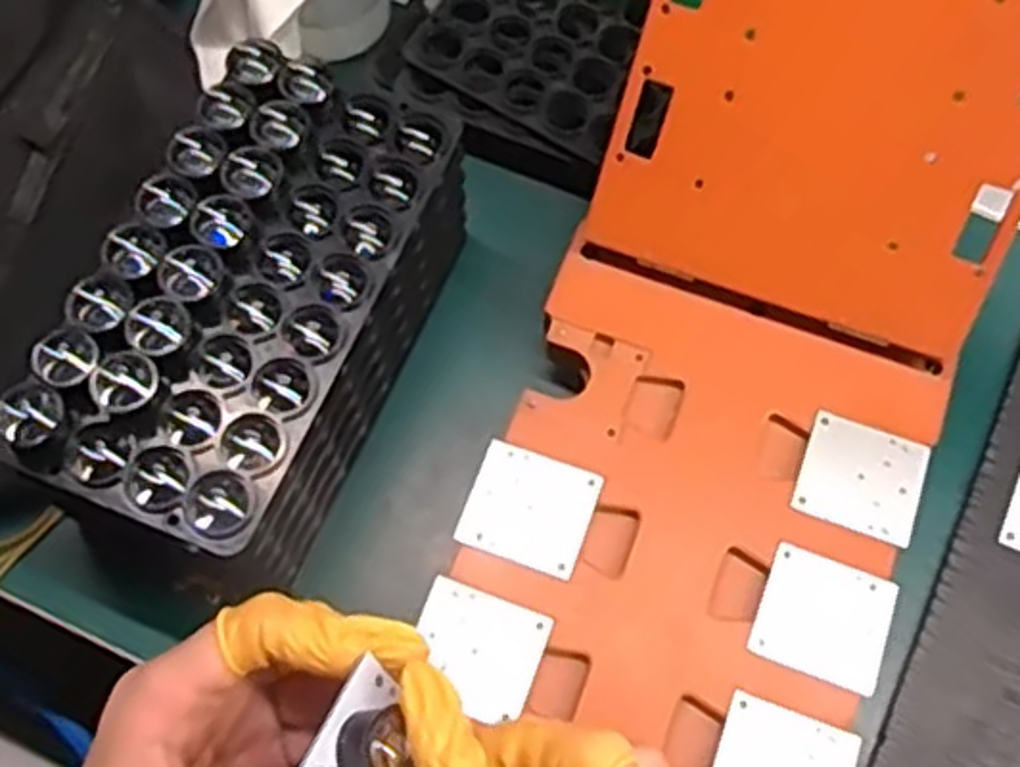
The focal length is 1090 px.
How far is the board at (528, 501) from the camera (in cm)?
43.3
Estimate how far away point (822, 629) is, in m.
0.414
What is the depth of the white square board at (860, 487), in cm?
43.8
